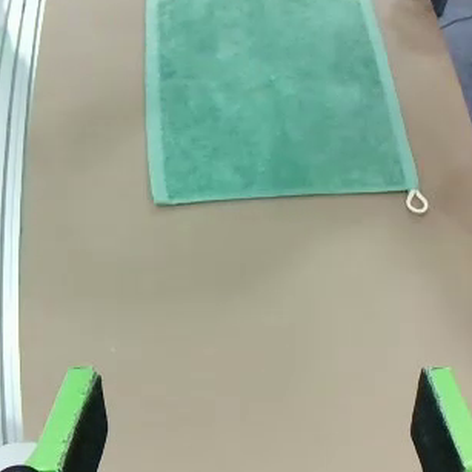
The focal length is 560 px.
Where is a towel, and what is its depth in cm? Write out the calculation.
Location: (269, 85)
Edges: (144, 98), (393, 85)
Span in the image = √((393 − 144)² + (98 − 85)²) = 249 px
Actual span ≈ 34.0 cm
Depth = focal length × actual span / span in the image = 560 × 34.0 / 249 = 76.5 cm
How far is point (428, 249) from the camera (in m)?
0.663
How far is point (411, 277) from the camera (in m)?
0.649
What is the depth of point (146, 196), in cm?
65.5
